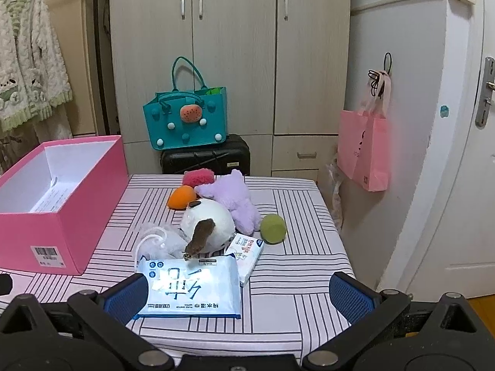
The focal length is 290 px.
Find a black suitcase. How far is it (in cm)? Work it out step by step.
Pixel: (204, 153)
Edge pixels: (160, 154), (250, 154)
Span in pixels = 250 - 160 = 90 px
Real span ≈ 35.3 cm
Distance = focal length × real span / span in pixels = 290 × 35.3 / 90 = 113.7 cm
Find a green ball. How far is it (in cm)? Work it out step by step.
Pixel: (273, 229)
Edge pixels: (270, 213), (275, 244)
Span in pixels = √((275 - 270)² + (244 - 213)²) = 31 px
Real span ≈ 4.7 cm
Distance = focal length × real span / span in pixels = 290 × 4.7 / 31 = 44.0 cm
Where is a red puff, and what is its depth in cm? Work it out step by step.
Pixel: (197, 175)
Edge pixels: (181, 181), (214, 174)
Span in pixels = √((214 - 181)² + (181 - 174)²) = 34 px
Real span ≈ 6.0 cm
Distance = focal length × real span / span in pixels = 290 × 6.0 / 34 = 51.2 cm
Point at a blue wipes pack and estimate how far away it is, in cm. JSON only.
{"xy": [190, 286], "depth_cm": 32.8}
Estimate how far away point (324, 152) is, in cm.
138.0
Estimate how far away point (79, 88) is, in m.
1.15
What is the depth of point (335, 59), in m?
1.12
